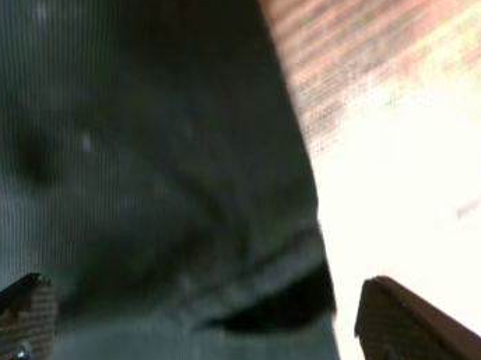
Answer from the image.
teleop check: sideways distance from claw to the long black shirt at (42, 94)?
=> Left 0.041 metres.
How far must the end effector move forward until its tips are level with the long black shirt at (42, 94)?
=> 0.035 metres.
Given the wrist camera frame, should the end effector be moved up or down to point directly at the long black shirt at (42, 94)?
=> Up.
